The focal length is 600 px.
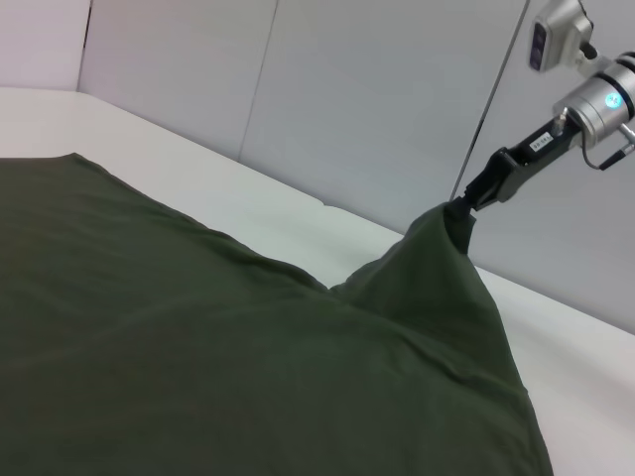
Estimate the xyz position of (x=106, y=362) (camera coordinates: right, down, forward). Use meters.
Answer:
(-0.140, 0.083, 0.418)

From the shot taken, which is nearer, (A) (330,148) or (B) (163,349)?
(B) (163,349)

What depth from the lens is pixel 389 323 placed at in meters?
0.580

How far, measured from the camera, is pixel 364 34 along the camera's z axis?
2.928ft

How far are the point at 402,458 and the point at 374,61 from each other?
2.079ft

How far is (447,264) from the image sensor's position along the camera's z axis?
0.585 metres

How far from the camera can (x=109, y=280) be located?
1.722 feet

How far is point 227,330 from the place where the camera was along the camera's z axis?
0.500m

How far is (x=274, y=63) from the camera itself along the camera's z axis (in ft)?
3.177

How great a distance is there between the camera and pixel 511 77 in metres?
0.811

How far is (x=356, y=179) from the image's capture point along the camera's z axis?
3.084 ft

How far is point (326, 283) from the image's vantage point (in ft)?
2.149

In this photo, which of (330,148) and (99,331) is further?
(330,148)

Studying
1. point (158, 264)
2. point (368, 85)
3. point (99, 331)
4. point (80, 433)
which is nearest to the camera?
point (80, 433)

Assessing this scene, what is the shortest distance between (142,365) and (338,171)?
0.583 metres

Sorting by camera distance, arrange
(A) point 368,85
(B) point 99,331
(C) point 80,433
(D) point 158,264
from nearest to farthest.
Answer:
(C) point 80,433 < (B) point 99,331 < (D) point 158,264 < (A) point 368,85

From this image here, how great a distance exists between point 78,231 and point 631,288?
0.678 m

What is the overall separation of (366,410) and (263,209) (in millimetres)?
427

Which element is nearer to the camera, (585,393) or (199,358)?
(199,358)

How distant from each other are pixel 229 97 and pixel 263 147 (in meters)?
0.103

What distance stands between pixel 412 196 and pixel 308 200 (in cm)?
15.9

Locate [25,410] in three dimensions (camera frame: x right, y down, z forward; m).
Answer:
(-0.167, 0.099, 0.357)

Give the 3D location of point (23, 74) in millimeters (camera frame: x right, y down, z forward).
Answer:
(-488, -284, 1036)
